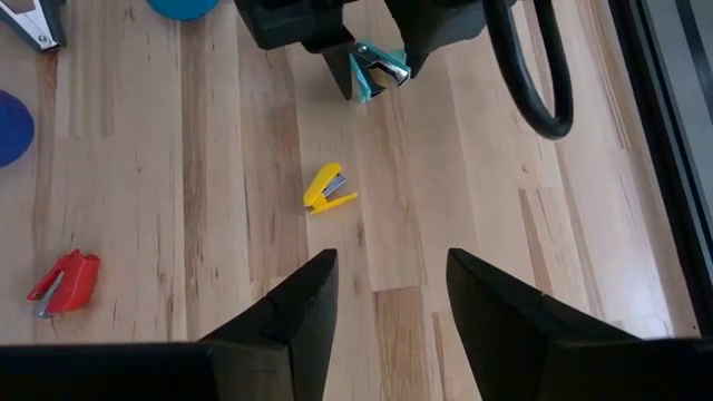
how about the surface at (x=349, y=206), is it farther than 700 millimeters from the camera No.
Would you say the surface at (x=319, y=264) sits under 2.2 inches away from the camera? No.
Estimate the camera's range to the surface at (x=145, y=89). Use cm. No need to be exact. 28 centimeters.
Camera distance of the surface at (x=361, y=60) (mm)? 295 millimeters.
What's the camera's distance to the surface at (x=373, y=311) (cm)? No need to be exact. 27 centimeters.
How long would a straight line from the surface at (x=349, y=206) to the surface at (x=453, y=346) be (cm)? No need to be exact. 13 centimeters.
